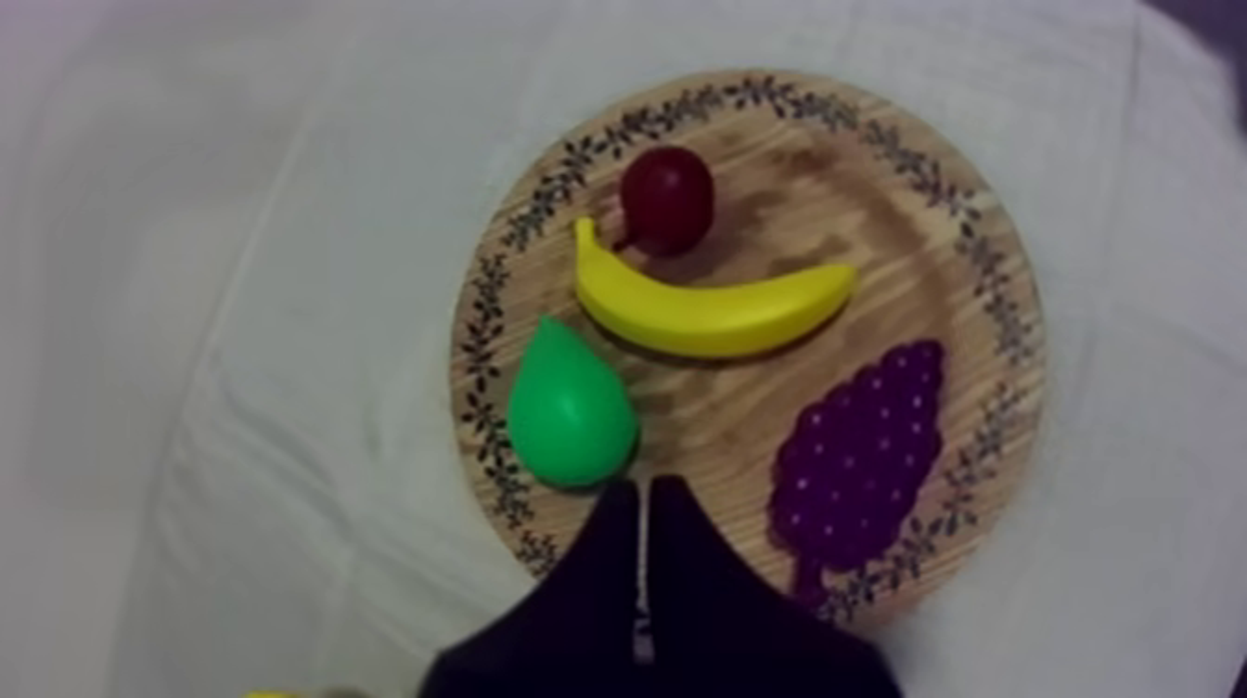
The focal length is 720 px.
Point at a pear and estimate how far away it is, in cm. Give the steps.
Position in the image: (572, 407)
Edge pixels: (515, 454), (610, 368)
Size in the image = √((610 − 515)² + (454 − 368)²) = 128 px
Physical size ≈ 6.3 cm
Depth = focal length × physical size ÷ size in the image = 720 × 6.3 ÷ 128 = 35.4 cm
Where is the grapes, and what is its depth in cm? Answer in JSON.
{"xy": [858, 465], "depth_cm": 30.0}
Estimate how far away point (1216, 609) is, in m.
0.268
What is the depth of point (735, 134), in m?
0.398
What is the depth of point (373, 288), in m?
0.462
